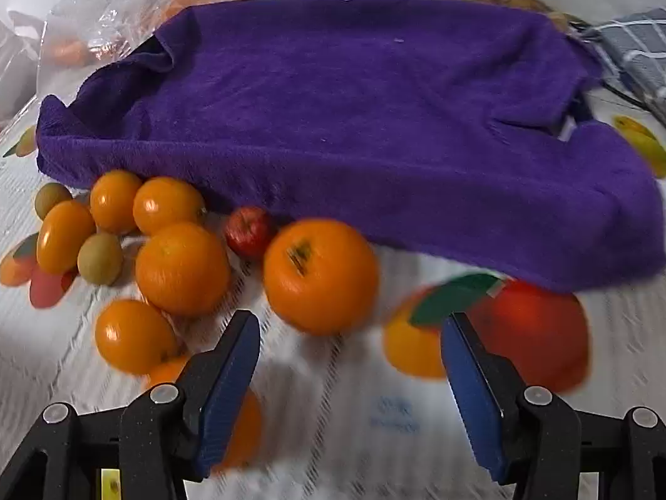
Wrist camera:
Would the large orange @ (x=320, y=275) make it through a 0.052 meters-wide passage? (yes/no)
Yes
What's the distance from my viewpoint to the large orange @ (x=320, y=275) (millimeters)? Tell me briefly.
The distance between the lens and the large orange @ (x=320, y=275) is 123 millimeters.
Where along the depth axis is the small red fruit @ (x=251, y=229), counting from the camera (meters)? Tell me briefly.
The depth of the small red fruit @ (x=251, y=229) is 0.155 meters.
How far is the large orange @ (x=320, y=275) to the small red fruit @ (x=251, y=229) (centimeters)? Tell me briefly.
Between the large orange @ (x=320, y=275) and the small red fruit @ (x=251, y=229), the distance is 4.6 centimeters.
